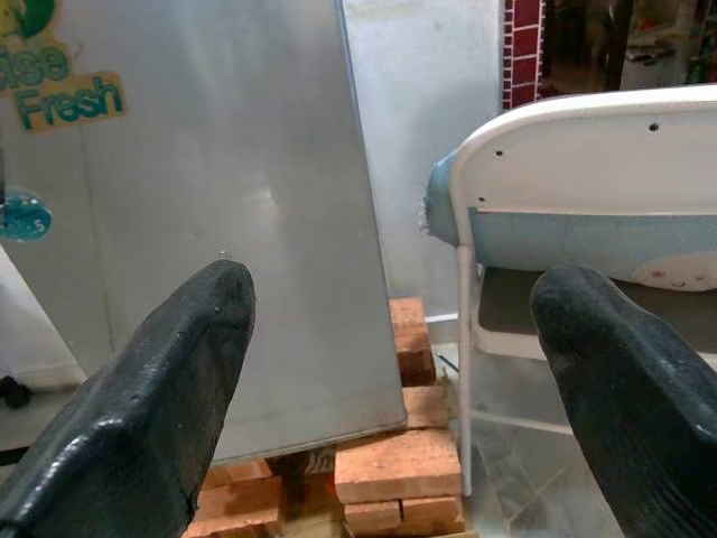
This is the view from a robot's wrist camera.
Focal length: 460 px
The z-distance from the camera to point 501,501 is 847 mm.
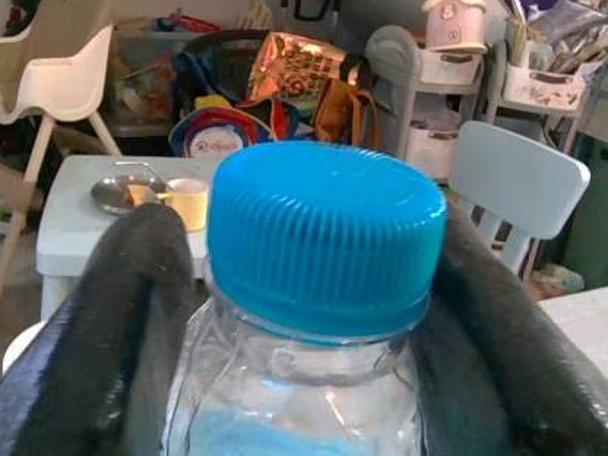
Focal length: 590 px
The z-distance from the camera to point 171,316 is 77 mm.
